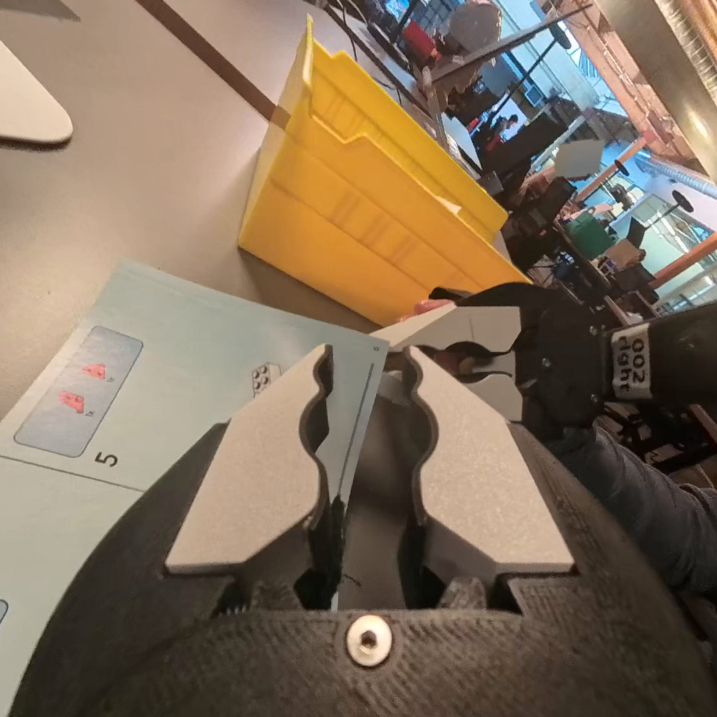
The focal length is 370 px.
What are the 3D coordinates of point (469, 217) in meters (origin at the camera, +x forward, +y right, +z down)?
(0.448, 0.133, -0.163)

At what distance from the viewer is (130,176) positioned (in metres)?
0.230

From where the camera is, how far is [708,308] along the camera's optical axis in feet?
0.498

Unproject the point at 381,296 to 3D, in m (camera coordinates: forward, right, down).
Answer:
(0.283, 0.019, -0.044)

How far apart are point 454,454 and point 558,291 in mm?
173

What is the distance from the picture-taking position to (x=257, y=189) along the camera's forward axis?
24.6 centimetres

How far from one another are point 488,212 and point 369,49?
127.9 cm

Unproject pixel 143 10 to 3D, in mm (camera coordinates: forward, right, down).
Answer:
(392, -201, -326)

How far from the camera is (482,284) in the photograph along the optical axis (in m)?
0.273

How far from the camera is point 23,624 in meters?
0.093

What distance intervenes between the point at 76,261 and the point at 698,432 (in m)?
3.054

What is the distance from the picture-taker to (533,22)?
5.089 metres

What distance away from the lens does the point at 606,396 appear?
21.6 centimetres

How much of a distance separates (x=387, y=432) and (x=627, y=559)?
17.3 centimetres

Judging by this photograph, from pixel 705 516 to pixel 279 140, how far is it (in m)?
0.466

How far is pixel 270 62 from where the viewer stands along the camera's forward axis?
0.531 m

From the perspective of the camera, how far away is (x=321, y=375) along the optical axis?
12.0 centimetres

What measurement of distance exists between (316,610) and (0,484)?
0.358ft
